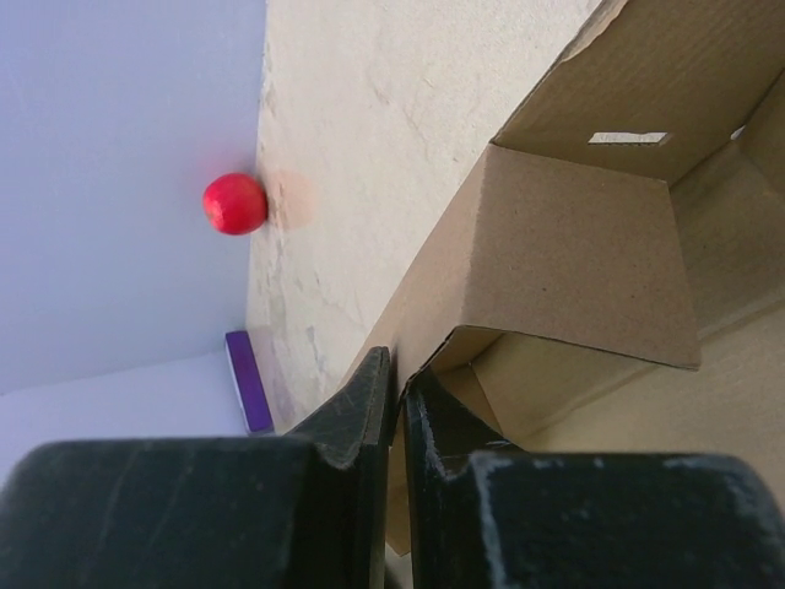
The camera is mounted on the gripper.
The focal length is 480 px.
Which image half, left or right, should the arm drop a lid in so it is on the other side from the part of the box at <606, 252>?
left

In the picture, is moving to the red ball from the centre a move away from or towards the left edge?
towards

